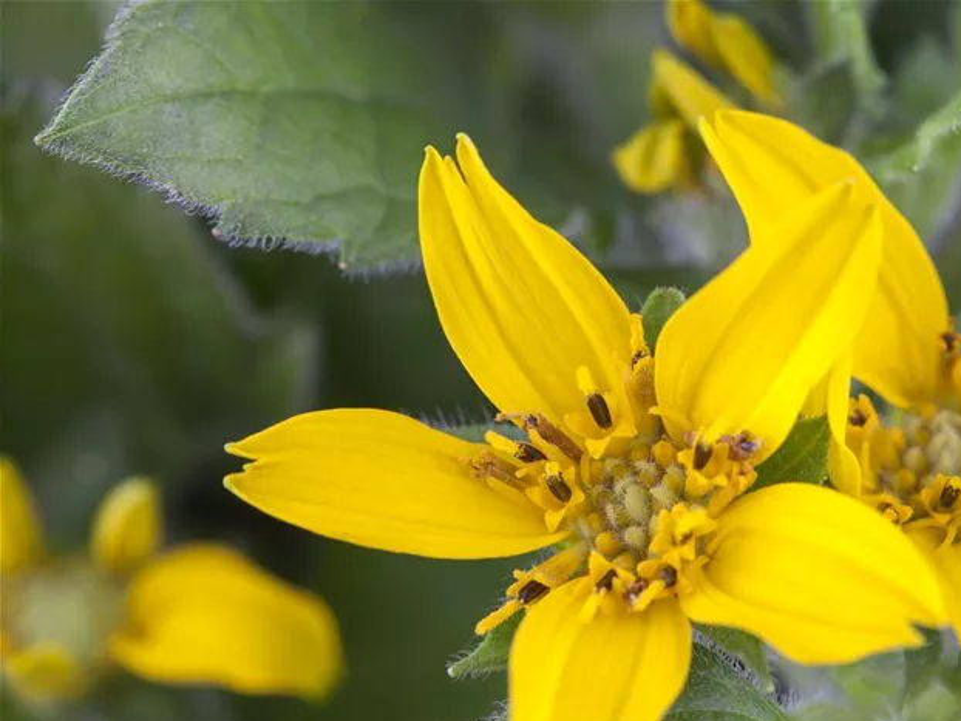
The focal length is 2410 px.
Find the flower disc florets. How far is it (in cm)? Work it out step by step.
Position in the image: (617, 497)
Endpoints: (490, 482), (753, 463)
Size in the image = √((753 − 490)² + (482 − 463)²) = 264 px
Physical size ≈ 1.3 cm
Distance from the camera = focal length × physical size / size in the image = 2410 × 1.3 / 264 = 11.9 cm
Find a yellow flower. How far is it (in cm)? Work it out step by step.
Position in the image: (617, 476)
Endpoints: (289, 420), (938, 618)
Size in the image = √((938 − 289)² + (618 − 420)²) = 679 px
Physical size ≈ 3.3 cm
Distance from the camera = focal length × physical size / size in the image = 2410 × 3.3 / 679 = 11.7 cm
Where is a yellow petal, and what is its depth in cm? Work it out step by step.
Position in the image: (387, 487)
Endpoints: (229, 446), (560, 533)
Size in the image = √((560 − 229)² + (533 − 446)²) = 342 px
Physical size ≈ 1.7 cm
Distance from the camera = focal length × physical size / size in the image = 2410 × 1.7 / 342 = 12.0 cm
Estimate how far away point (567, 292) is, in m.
0.120
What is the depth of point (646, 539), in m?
0.123
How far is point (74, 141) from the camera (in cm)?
12.4
